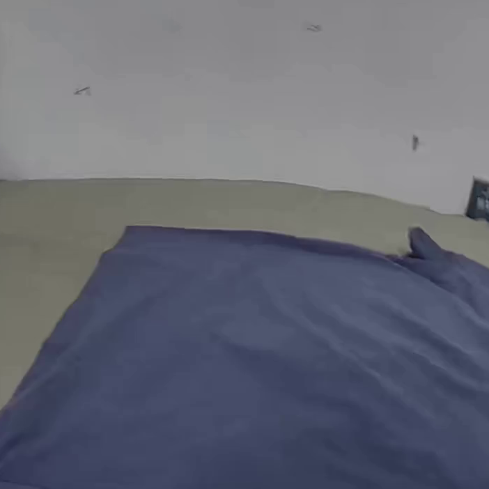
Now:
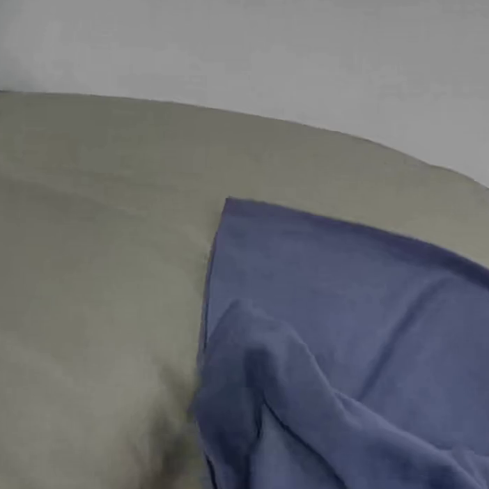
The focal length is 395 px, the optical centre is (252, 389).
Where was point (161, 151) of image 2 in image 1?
[100, 211]
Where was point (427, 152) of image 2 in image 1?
[336, 181]
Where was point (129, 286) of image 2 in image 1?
[59, 276]
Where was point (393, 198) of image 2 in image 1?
[270, 216]
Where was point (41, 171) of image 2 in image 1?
[20, 230]
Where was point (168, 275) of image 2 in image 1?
[81, 269]
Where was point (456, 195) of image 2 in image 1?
[346, 207]
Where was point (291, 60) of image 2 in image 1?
[211, 129]
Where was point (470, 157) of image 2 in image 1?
[376, 178]
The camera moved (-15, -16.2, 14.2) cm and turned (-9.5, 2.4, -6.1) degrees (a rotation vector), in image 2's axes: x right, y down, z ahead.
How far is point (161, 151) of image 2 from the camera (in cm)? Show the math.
Match in image 1: (100, 211)
Lens distortion: too large to triangulate
Depth by eye ≈ 43.2 cm
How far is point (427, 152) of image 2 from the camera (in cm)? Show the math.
Match in image 1: (336, 181)
Lens distortion: too large to triangulate
Depth by eye ≈ 79.0 cm
